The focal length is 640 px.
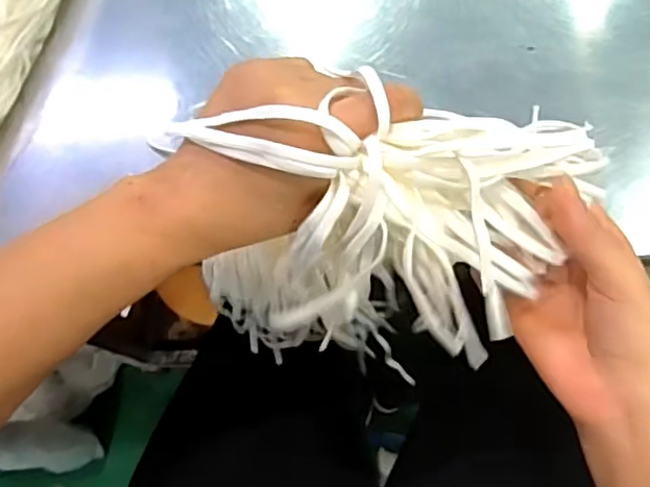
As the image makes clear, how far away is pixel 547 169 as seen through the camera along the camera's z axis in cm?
29.4

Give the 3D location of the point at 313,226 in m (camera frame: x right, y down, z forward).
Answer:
(-0.004, -0.009, 0.300)

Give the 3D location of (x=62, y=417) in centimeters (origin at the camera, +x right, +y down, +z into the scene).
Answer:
(-39.0, 25.4, 106.5)

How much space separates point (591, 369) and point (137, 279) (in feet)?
0.718

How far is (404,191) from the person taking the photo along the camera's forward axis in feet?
0.978

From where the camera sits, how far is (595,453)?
0.316 meters

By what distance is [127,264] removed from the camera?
0.307 m

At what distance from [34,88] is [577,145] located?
40.8 centimetres

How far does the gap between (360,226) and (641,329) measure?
0.138 meters

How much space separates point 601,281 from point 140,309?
88.8 cm

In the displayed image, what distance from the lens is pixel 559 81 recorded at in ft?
1.550

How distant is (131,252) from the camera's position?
0.306m

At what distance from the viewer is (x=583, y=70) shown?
0.472 meters

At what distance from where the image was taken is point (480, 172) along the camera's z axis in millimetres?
286

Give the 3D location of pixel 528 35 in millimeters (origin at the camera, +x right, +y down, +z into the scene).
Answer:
(165, -168, 483)

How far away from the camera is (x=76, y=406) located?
1.084m

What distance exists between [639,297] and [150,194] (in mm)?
233

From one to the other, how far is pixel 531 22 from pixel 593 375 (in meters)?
0.305
